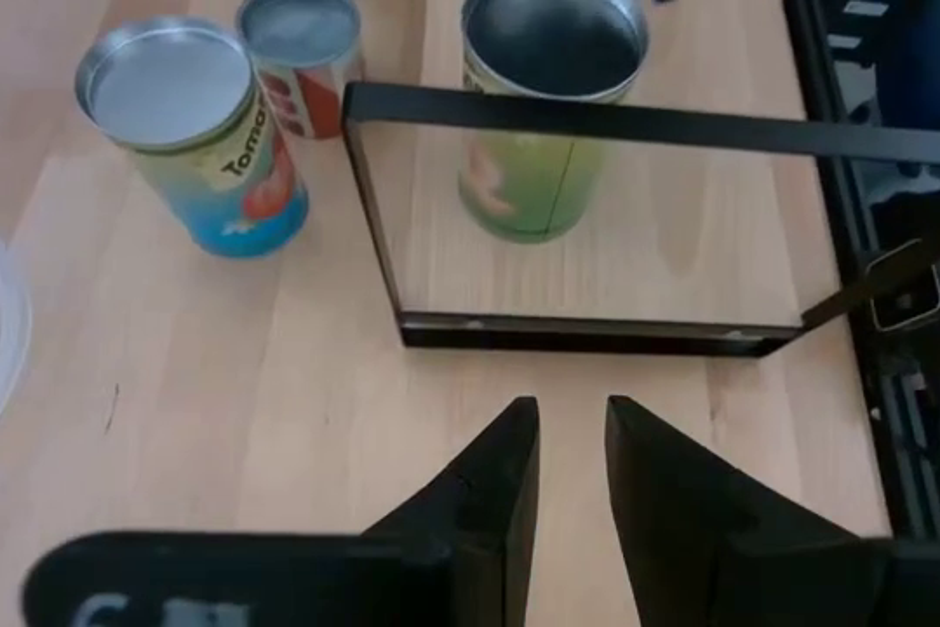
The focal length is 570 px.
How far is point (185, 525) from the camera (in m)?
0.257
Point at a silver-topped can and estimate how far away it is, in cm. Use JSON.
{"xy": [166, 89], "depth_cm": 23.0}
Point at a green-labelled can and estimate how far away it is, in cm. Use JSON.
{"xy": [552, 49], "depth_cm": 19.8}
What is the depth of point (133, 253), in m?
0.301
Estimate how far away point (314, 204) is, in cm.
32.4
